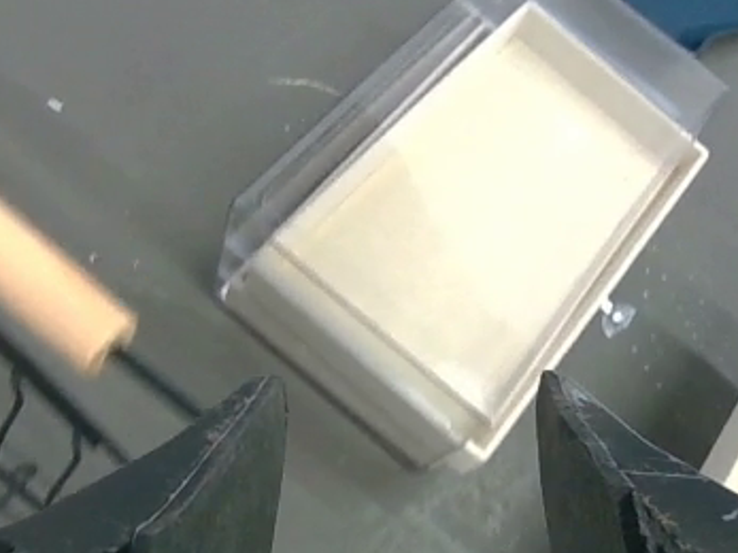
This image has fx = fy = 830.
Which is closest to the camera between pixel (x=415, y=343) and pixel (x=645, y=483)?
Pixel (x=645, y=483)
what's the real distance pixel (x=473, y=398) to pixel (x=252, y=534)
250 mm
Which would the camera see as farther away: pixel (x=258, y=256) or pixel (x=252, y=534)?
Pixel (x=258, y=256)
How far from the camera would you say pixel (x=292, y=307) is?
362 mm
